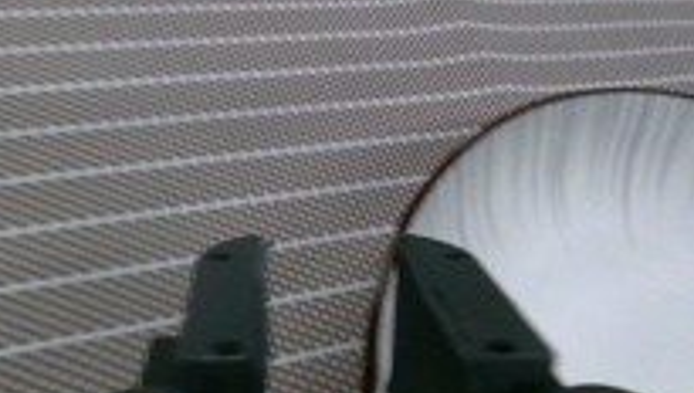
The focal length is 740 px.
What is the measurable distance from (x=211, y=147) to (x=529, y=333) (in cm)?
11.0

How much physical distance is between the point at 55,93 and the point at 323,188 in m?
0.067

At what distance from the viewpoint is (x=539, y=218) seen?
0.182m

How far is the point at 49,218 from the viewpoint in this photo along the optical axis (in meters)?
0.148

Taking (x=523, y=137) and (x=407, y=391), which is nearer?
(x=407, y=391)

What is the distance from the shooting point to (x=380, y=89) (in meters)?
0.206

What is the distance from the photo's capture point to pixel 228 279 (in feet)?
0.297

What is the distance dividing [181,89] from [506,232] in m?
0.086

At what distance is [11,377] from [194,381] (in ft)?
0.233

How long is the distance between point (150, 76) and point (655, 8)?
0.189 meters

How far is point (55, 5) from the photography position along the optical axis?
186 millimetres

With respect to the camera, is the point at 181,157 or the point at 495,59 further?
the point at 495,59

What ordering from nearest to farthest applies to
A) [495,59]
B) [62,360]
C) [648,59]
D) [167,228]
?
1. [62,360]
2. [167,228]
3. [495,59]
4. [648,59]

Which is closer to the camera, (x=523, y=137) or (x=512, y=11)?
(x=523, y=137)

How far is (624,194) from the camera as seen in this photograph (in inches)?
7.55

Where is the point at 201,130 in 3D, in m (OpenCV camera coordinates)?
(-0.035, -0.016, 0.176)

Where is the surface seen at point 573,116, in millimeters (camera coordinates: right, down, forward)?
(54, -19, 186)

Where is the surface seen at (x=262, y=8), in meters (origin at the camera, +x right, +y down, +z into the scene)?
(-0.025, -0.053, 0.211)

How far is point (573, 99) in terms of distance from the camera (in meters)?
0.185

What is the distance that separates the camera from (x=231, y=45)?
19.7 cm

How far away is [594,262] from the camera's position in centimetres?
18.6

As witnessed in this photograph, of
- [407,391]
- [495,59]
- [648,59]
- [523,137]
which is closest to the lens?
[407,391]

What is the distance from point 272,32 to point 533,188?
82mm
